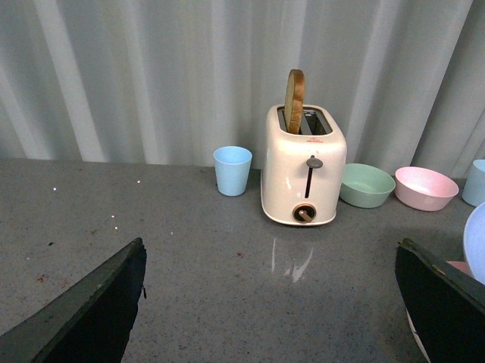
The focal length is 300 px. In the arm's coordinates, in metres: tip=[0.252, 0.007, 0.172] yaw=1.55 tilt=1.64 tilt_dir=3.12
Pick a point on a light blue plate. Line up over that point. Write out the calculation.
Light blue plate: at (474, 236)
Spot straight below the gripper: below the image
Gap right in the image ≈ 0.266 m
Gap up in the image ≈ 0.204 m
Image right, in the arm's axes = (cos(yaw), sin(yaw)) = (cos(1.55), sin(1.55)) = (0.021, 1.000)
Image up, in the arm's axes = (-sin(yaw), cos(yaw)) = (-1.000, 0.021)
Move = gap right × image right + gap up × image up = 0.266 × (0.021, 1.000) + 0.204 × (-1.000, 0.021) = (-0.198, 0.270) m
New position = tip + move = (0.252, 0.007) + (-0.198, 0.270) = (0.054, 0.277) m
Distance to move = √((-0.198)² + 0.270²) = 0.335 m
Lined up before the move (within 0.02 m)? 0.335 ≥ 0.02, so no
